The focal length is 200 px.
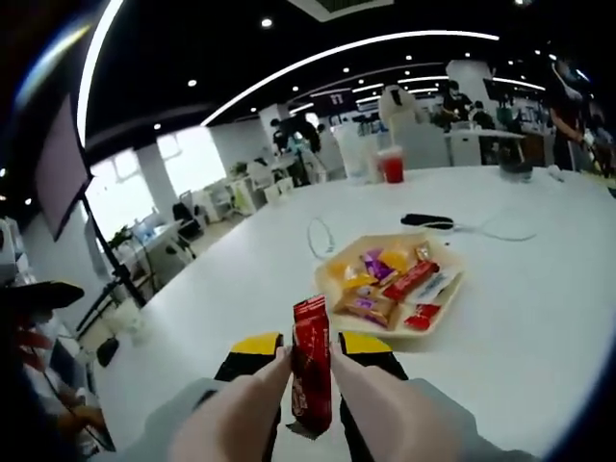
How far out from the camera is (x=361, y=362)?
7.6 centimetres

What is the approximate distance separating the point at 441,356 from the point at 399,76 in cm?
695.1

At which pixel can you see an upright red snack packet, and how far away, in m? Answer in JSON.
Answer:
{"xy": [311, 375], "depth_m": 0.096}

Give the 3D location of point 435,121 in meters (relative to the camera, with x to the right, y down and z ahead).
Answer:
(1.731, -1.641, 2.119)

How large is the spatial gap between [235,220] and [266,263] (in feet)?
12.550

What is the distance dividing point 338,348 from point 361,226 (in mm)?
399

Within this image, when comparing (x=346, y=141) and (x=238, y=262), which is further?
(x=346, y=141)

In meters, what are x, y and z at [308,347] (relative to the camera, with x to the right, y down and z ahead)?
(-0.002, 0.063, 0.106)

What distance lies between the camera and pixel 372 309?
8.87 inches

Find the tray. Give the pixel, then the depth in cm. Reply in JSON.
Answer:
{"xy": [445, 306], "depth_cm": 18.5}

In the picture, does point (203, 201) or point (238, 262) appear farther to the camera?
point (203, 201)

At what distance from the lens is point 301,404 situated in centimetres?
8.7

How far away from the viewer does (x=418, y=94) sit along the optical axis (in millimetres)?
4381

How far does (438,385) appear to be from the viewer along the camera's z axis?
13.1cm

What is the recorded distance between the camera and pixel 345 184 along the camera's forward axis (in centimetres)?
85.0

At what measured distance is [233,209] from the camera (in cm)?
415.2

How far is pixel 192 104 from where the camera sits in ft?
10.338

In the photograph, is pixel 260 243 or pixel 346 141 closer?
pixel 260 243

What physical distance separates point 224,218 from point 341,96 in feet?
11.655
